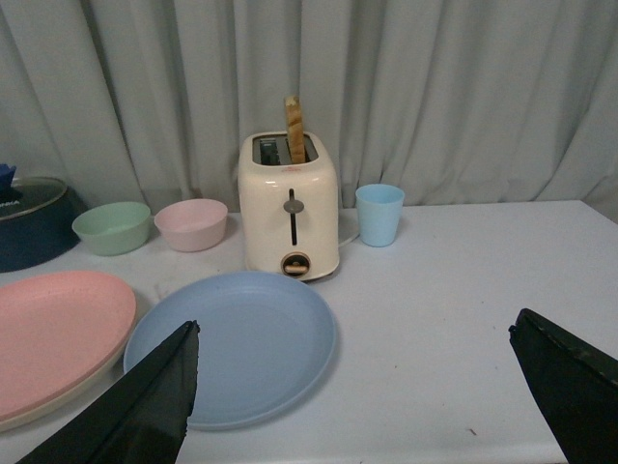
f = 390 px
forward fingertip travel left to the cream toaster at (288, 198): 35.6 cm.
the blue plate at (266, 326) position wrt fingertips: 6.1 cm left, 26.2 cm down, 27.8 cm forward.
lateral correction for the cream toaster at (288, 198): Left.
